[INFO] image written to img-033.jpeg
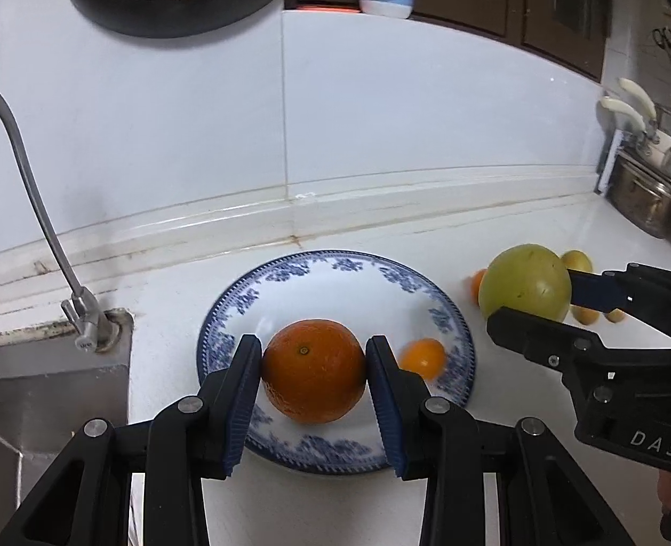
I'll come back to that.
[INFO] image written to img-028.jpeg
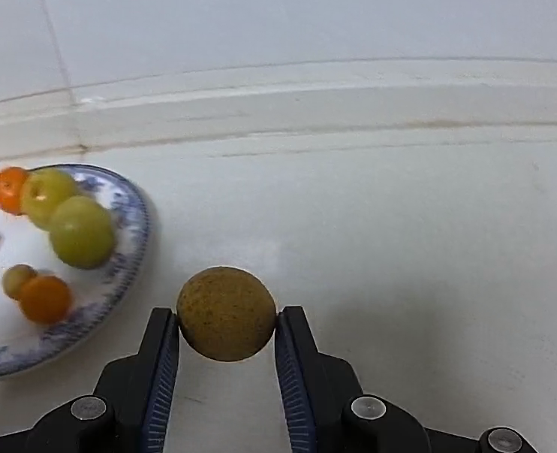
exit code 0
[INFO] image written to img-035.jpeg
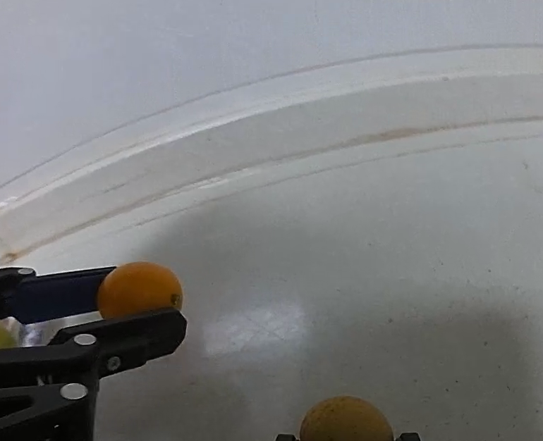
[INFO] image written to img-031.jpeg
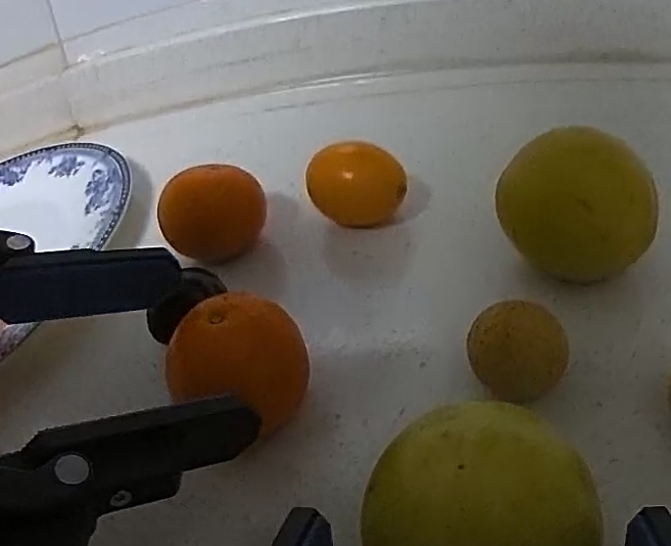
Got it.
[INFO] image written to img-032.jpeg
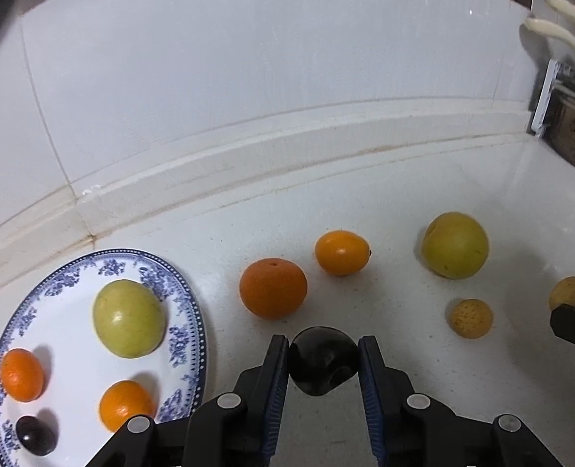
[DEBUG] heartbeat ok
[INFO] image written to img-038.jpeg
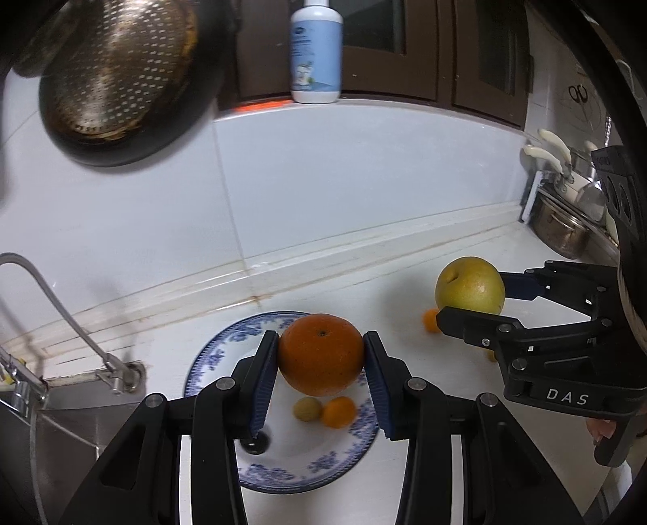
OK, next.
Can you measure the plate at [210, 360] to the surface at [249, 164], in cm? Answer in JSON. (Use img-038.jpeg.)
{"answer_cm": 22.5}

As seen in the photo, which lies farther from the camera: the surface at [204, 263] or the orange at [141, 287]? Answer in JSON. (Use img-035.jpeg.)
{"answer": "surface at [204, 263]"}

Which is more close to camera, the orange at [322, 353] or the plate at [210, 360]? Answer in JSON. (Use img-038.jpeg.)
{"answer": "orange"}

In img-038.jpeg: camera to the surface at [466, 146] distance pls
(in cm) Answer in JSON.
{"answer_cm": 32.4}

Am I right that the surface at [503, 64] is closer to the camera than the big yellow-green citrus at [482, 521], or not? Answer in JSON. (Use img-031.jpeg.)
{"answer": false}

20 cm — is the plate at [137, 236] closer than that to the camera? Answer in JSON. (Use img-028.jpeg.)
{"answer": false}

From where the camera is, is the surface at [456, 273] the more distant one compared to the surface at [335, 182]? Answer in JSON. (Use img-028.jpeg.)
{"answer": false}

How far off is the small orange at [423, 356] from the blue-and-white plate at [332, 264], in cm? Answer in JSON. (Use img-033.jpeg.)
{"answer_cm": 13.4}

